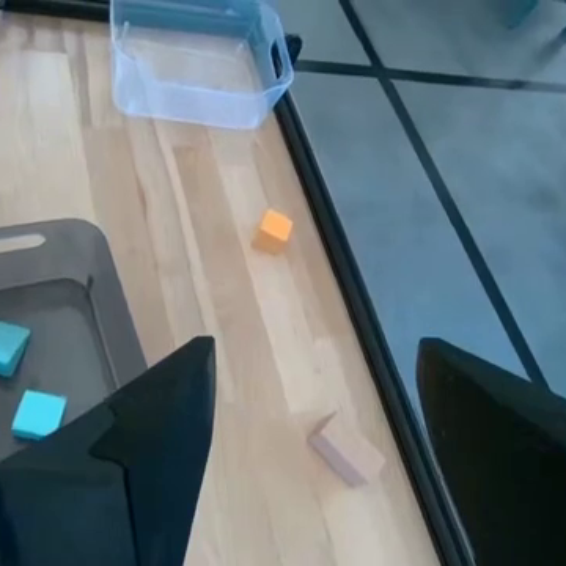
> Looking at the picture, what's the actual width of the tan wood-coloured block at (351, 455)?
Approx. 3.8 centimetres
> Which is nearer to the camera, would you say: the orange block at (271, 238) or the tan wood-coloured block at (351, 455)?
The tan wood-coloured block
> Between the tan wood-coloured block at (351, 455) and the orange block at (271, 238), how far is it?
Approx. 22.7 centimetres
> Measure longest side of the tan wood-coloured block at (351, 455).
Approx. 6.8 centimetres
